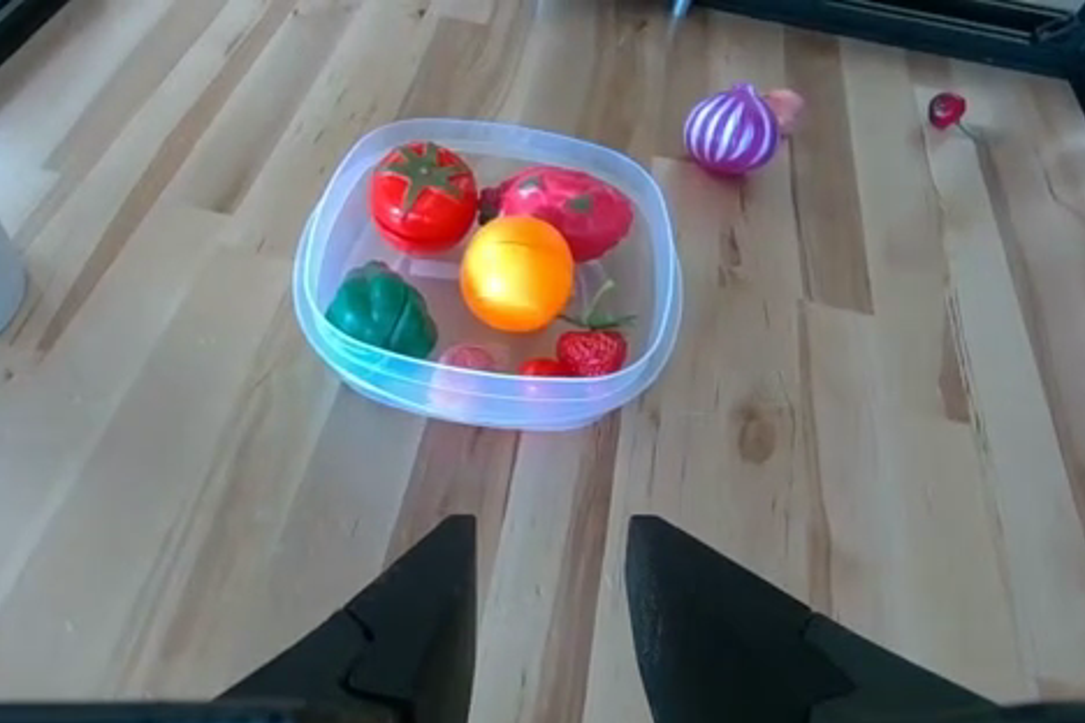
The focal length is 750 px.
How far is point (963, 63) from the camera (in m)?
0.566
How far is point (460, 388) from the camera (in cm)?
30.7
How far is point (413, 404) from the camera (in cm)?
31.5
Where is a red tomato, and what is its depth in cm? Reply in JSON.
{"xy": [423, 195], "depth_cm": 35.2}
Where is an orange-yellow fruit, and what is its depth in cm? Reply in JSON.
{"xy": [520, 272], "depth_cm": 32.8}
